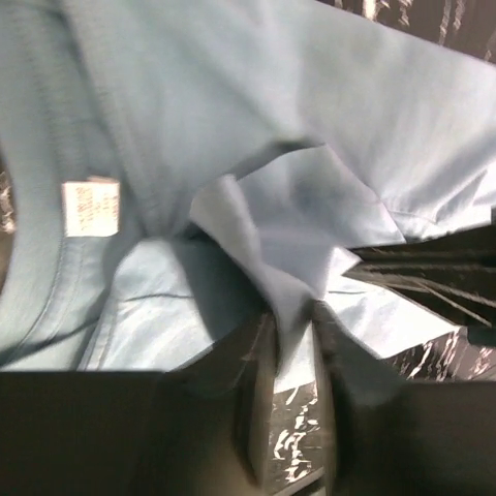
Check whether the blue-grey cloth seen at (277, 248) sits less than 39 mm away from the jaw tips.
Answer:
no
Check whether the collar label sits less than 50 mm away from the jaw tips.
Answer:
no
